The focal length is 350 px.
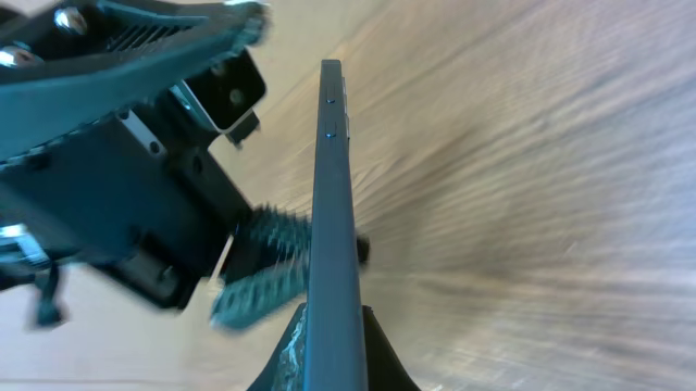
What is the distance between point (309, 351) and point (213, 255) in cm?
13.4

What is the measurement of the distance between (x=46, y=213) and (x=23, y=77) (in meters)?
0.046

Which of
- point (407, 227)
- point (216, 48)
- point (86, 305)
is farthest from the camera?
point (86, 305)

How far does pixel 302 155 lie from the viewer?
1.888 feet

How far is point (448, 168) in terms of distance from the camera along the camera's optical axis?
0.306 meters

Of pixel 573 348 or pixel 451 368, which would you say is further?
pixel 451 368

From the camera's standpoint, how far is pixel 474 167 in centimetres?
28.4

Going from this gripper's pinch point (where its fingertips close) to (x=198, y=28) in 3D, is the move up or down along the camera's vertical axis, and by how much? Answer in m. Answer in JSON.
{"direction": "up", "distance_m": 0.079}

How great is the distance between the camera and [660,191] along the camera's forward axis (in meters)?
0.181

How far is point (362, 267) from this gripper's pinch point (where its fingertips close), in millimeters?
276

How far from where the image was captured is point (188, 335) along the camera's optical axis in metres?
0.798

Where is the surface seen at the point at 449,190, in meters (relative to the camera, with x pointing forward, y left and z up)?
(0.299, -0.089, 0.003)

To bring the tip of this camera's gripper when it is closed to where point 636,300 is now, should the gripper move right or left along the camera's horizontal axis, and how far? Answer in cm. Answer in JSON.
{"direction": "right", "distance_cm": 14.9}

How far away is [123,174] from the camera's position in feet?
0.457

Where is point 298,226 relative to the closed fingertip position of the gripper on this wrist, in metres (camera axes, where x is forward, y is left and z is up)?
(0.086, 0.023, 0.018)

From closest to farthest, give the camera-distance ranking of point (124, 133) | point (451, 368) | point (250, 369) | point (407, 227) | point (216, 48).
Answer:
point (216, 48) → point (124, 133) → point (451, 368) → point (407, 227) → point (250, 369)

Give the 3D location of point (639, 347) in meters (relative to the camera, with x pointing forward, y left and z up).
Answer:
(0.172, -0.145, -0.076)

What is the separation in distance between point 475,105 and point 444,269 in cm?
14.1

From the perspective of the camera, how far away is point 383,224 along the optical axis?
359 millimetres

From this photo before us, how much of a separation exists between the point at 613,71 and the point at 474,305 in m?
0.176

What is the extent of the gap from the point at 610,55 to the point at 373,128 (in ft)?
0.796

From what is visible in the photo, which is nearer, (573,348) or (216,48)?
(216,48)

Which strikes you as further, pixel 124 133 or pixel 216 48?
pixel 124 133

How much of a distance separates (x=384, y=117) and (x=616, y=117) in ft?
0.774

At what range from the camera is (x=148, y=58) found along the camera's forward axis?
86mm

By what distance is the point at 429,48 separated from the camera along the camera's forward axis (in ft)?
1.234

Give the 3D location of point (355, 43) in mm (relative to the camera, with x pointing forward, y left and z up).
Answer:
(527, -15, 224)
